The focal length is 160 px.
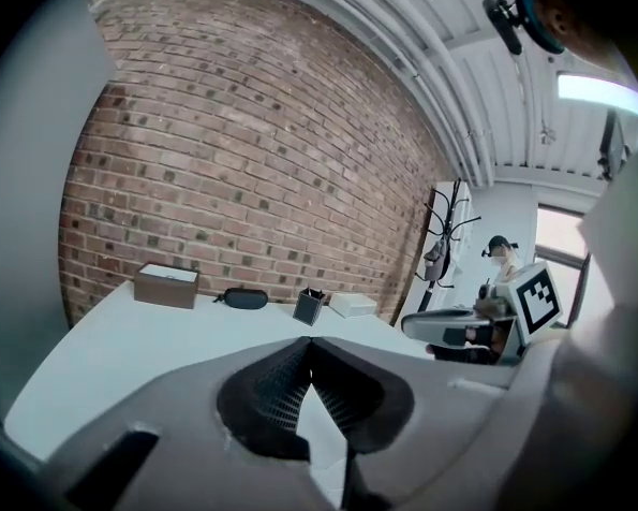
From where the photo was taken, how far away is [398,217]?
1097mm

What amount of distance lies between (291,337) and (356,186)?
78.1cm

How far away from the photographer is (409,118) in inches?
38.43

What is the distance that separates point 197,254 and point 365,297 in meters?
0.89

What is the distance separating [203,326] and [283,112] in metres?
0.84

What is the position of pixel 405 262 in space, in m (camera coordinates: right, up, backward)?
(0.742, -0.058, -1.302)

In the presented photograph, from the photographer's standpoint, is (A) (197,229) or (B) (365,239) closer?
(A) (197,229)

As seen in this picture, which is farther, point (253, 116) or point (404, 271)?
point (404, 271)

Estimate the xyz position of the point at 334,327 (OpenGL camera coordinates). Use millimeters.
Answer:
(65, -303, -643)

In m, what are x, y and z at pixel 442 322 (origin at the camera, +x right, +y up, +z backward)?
(0.137, -0.073, -0.148)

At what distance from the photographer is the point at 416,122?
3.412 ft

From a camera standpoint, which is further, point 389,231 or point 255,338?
point 389,231

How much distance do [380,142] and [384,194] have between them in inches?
13.02

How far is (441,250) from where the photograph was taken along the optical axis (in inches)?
35.50

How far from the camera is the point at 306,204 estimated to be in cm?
69.7

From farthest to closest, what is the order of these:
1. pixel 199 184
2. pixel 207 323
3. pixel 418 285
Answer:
pixel 418 285 → pixel 199 184 → pixel 207 323

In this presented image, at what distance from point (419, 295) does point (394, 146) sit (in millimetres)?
1151

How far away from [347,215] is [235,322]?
0.71 metres

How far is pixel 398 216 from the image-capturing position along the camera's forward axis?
1.09 m

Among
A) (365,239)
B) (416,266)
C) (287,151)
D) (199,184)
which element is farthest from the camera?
(416,266)

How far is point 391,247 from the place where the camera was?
1.13 metres

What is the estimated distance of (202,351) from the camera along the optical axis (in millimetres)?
298

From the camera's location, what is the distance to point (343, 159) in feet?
2.45
